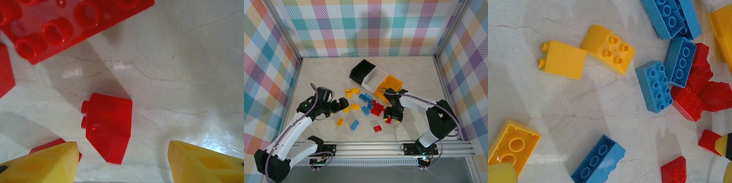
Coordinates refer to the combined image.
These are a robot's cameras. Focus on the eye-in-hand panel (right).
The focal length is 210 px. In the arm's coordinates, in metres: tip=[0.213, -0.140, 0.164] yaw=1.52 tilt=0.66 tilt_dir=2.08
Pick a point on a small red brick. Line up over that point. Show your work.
Small red brick: pixel (673, 171)
Where the gripper would land: (540, 114)
Error right in the image ≈ 0.184 m
Error up in the image ≈ -0.108 m
Image right, in the arm's axes = (cos(yaw), sin(yaw)) = (cos(1.52), sin(1.52)) = (0.051, 0.999)
Image up, in the arm's axes = (-sin(yaw), cos(yaw)) = (-0.999, 0.051)
Move = error right × image right + error up × image up = 0.184 × (0.051, 0.999) + (-0.108) × (-0.999, 0.051) = (0.117, 0.178) m
Goal = tip + move = (0.213, -0.140) + (0.117, 0.178) = (0.330, 0.038) m
Distance to move = √(0.117² + 0.178²) = 0.213 m
Lined up before moving (within 0.02 m)? 0.213 ≥ 0.02, so no
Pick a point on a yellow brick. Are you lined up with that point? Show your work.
Yellow brick: pixel (511, 144)
Where the gripper would land: (540, 114)
Error right in the image ≈ -0.030 m
Error up in the image ≈ -0.021 m
Image right, in the arm's axes = (cos(yaw), sin(yaw)) = (cos(1.52), sin(1.52)) = (0.051, 0.999)
Image up, in the arm's axes = (-sin(yaw), cos(yaw)) = (-0.999, 0.051)
Move = error right × image right + error up × image up = -0.030 × (0.051, 0.999) + (-0.021) × (-0.999, 0.051) = (0.019, -0.031) m
Goal = tip + move = (0.213, -0.140) + (0.019, -0.031) = (0.232, -0.171) m
Distance to move = √(0.019² + (-0.031)²) = 0.036 m
Lined up (within 0.02 m)? 0.036 ≥ 0.02, so no
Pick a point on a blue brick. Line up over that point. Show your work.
Blue brick: pixel (597, 165)
Where the gripper would land: (540, 114)
Error right in the image ≈ 0.054 m
Error up in the image ≈ -0.061 m
Image right, in the arm's axes = (cos(yaw), sin(yaw)) = (cos(1.52), sin(1.52)) = (0.051, 0.999)
Image up, in the arm's axes = (-sin(yaw), cos(yaw)) = (-0.999, 0.051)
Move = error right × image right + error up × image up = 0.054 × (0.051, 0.999) + (-0.061) × (-0.999, 0.051) = (0.064, 0.051) m
Goal = tip + move = (0.213, -0.140) + (0.064, 0.051) = (0.277, -0.089) m
Distance to move = √(0.064² + 0.051²) = 0.082 m
Lined up before moving (within 0.02 m)? 0.082 ≥ 0.02, so no
